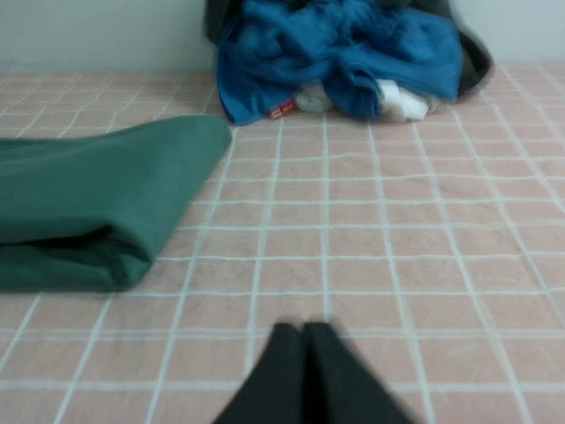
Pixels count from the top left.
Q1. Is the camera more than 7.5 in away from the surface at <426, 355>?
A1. yes

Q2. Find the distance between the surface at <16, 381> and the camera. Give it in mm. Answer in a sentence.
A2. Measured from the camera, the surface at <16, 381> is 309 mm away.

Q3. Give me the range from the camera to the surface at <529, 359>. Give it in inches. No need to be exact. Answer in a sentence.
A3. The distance between the lens and the surface at <529, 359> is 12 in.

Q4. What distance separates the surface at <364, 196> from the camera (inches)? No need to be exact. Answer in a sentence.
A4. The range from the camera to the surface at <364, 196> is 18 in.

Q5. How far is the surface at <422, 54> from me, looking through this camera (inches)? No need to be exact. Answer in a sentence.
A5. The range from the camera to the surface at <422, 54> is 23 in.

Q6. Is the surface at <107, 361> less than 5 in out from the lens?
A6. no

